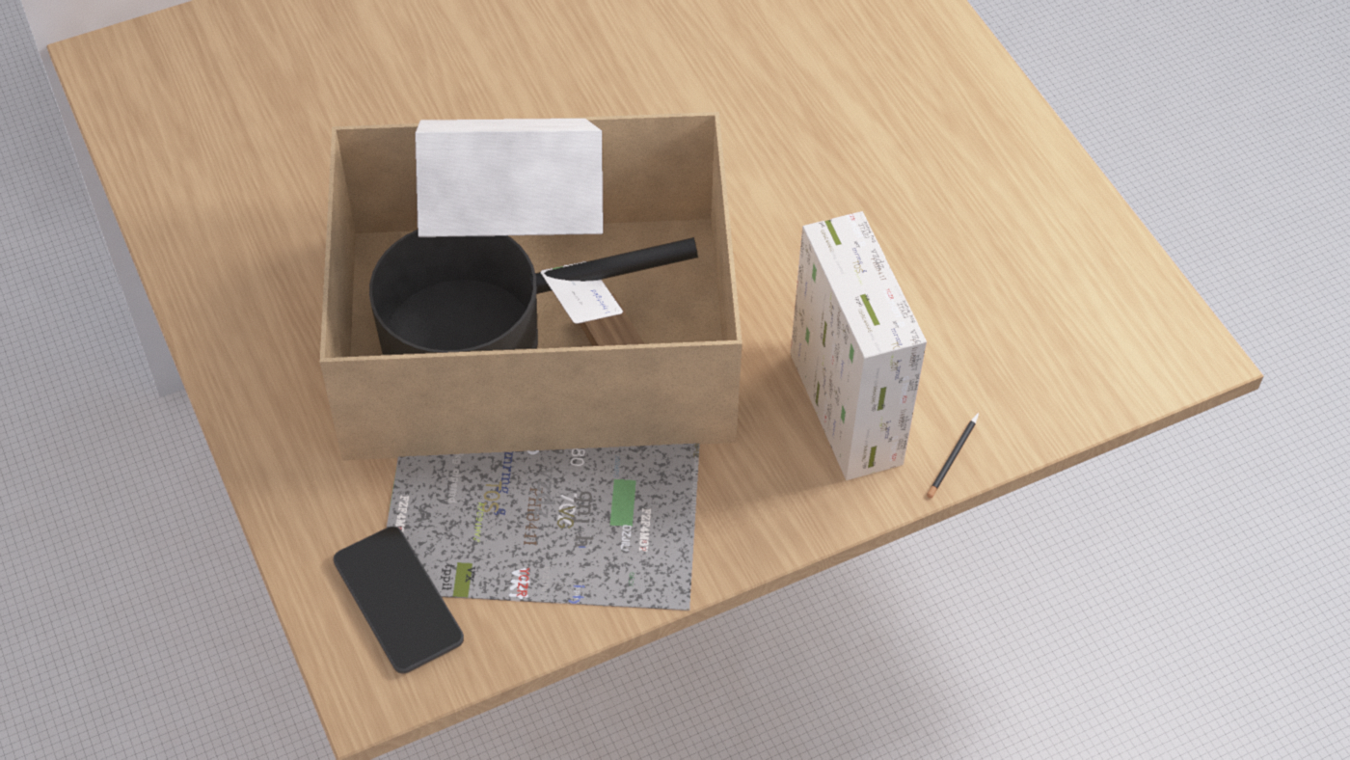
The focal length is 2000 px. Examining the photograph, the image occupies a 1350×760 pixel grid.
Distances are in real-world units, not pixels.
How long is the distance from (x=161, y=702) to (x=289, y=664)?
17.4 cm

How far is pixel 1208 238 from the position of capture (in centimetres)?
313.8

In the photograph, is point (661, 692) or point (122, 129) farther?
point (661, 692)

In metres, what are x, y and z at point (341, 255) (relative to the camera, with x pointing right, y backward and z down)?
(-0.343, -2.057, -0.129)

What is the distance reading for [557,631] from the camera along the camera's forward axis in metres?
1.912

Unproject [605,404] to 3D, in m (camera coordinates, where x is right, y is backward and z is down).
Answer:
(-0.069, -1.970, 0.024)

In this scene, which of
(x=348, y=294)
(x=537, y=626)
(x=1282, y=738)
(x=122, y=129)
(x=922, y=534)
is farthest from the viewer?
(x=922, y=534)

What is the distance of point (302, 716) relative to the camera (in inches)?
104.17

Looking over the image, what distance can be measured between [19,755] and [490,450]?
0.983m

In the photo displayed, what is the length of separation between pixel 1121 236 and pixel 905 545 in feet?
2.426

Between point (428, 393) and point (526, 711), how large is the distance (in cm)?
83.7

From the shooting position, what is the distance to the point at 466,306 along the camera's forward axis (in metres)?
2.129

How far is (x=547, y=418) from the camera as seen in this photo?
1983mm

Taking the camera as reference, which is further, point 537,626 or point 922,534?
point 922,534

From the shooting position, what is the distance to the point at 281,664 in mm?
2690

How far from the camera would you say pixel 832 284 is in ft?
6.208

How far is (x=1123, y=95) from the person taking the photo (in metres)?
3.316
